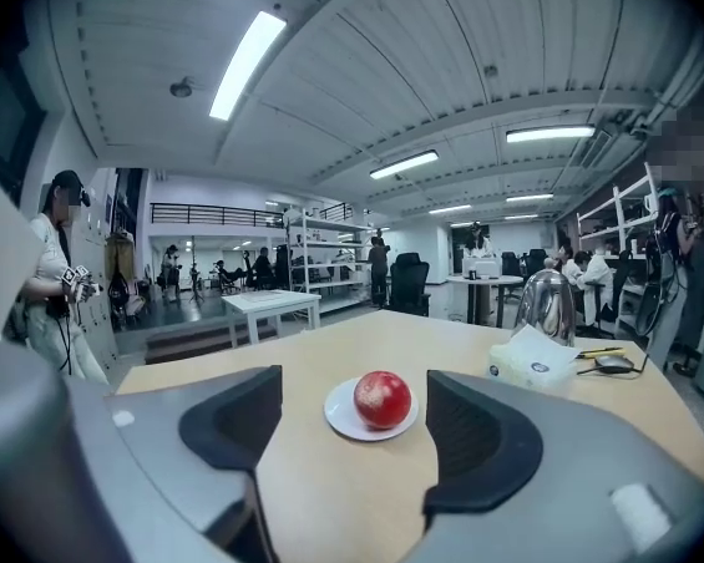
Q: distance between pixel 437,214 and pixel 190,341? Use metres. 5.75 m.
Where in the image do you see an apple, and how far from the camera (in metres)? It may not be in the frame, in which case answer "can't see it". 381,397, 0.21 m
From the camera, how far is the plate? Use metres. It may not be in the frame, in which case answer "can't see it". 0.24 m.
What is the distance between the camera and pixel 504,158? Use metres. 2.53 m.
